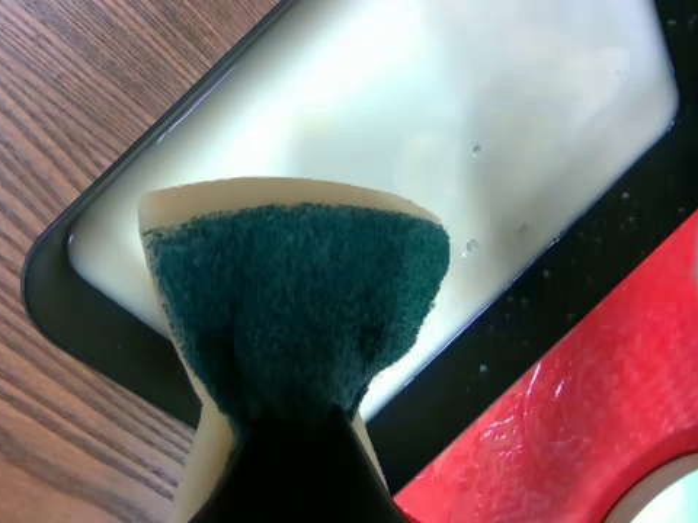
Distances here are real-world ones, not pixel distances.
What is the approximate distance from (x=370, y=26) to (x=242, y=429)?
0.150 meters

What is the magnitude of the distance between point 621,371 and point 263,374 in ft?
1.048

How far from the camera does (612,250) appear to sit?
0.768ft

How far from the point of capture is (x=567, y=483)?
0.359m

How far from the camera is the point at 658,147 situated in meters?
0.252

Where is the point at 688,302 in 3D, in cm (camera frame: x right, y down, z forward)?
(22.1, 2.7, 32.9)

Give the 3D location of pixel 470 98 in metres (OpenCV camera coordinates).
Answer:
(0.050, -0.068, 0.202)

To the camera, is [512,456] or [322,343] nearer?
[322,343]

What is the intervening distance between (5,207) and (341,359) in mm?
133

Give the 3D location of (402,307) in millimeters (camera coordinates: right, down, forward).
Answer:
(10, 9, 93)

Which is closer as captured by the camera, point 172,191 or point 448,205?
point 172,191

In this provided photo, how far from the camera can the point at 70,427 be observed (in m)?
0.186

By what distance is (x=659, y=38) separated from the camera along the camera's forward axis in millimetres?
230

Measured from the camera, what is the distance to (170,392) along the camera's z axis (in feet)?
0.544

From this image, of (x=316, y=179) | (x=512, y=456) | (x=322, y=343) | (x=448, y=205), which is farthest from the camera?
(x=512, y=456)

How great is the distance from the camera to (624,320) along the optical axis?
0.308m

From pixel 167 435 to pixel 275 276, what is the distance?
0.162 m

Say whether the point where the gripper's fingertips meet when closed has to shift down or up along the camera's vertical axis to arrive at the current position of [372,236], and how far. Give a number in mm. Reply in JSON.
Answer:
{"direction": "up", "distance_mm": 39}

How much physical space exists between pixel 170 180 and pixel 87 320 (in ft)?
0.183

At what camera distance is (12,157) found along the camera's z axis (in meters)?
0.142

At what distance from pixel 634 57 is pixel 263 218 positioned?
225 millimetres

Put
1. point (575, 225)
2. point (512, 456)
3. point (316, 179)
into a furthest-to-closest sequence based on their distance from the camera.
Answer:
point (512, 456), point (575, 225), point (316, 179)

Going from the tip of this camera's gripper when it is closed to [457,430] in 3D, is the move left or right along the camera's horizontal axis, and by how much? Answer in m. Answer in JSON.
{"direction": "right", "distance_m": 0.059}

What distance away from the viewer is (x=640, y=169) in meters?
0.249

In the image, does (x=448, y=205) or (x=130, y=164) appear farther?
(x=448, y=205)

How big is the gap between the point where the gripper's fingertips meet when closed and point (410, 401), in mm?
156

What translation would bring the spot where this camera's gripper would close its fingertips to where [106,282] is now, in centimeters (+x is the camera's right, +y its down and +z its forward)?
(-8.0, -2.6, 7.2)
